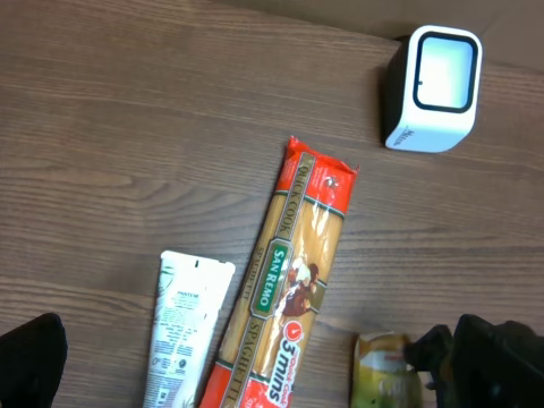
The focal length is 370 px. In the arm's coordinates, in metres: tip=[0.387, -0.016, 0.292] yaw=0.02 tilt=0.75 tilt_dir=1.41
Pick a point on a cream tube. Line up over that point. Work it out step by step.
Cream tube: at (195, 278)
Going straight down, the gripper lands at: (206, 316)
Error right in the image ≈ -0.012 m
Error up in the image ≈ 0.036 m
Image right, in the arm's axes = (cos(yaw), sin(yaw)) = (cos(0.02), sin(0.02)) = (1.000, 0.020)
Image up, in the arm's axes = (-sin(yaw), cos(yaw)) = (-0.020, 1.000)
Move = error right × image right + error up × image up = -0.012 × (1.000, 0.020) + 0.036 × (-0.020, 1.000) = (-0.013, 0.036) m
New position = tip + move = (0.387, -0.016) + (-0.013, 0.036) = (0.374, 0.020) m
Length of the move = √((-0.013)² + 0.036²) = 0.038 m
Lined up already (within 0.02 m)? 0.038 ≥ 0.02, so no
